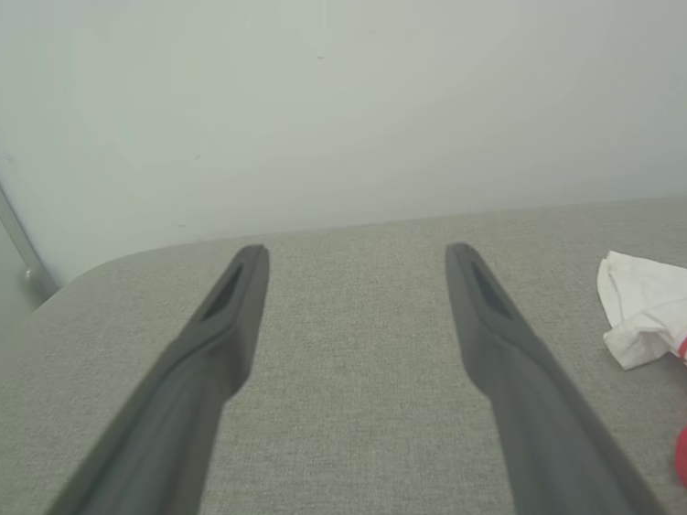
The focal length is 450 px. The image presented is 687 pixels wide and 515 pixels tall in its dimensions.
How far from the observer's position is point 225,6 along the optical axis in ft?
1.869

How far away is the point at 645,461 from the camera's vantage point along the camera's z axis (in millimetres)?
210

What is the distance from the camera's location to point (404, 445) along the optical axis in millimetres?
242

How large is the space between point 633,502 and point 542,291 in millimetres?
298

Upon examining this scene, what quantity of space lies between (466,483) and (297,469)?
8.7 cm

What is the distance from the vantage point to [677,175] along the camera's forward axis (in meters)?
0.618

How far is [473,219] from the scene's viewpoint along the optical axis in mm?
458

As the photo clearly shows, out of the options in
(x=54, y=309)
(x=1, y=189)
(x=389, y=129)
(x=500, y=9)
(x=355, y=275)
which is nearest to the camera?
(x=355, y=275)

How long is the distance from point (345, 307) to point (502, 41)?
430 mm

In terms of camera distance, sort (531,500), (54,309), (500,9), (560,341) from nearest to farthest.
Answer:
(531,500)
(560,341)
(54,309)
(500,9)

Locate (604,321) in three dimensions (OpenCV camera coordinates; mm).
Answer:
(174, 43, 291)

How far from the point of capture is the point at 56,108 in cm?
66.5

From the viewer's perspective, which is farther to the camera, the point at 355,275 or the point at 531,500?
the point at 355,275

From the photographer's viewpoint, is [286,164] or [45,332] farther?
[286,164]

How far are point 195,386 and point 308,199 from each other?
0.636 m

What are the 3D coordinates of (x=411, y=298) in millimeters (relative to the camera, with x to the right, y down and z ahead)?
(52, 31, 348)

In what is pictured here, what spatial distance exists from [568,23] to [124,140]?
645 millimetres

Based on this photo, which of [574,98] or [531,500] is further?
[574,98]

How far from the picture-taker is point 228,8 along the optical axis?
57.0cm

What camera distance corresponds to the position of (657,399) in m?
0.234

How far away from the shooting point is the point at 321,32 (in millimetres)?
573

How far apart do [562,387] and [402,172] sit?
61.4 centimetres

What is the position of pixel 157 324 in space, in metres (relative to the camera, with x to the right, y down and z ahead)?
(-0.152, 0.054, 0.381)
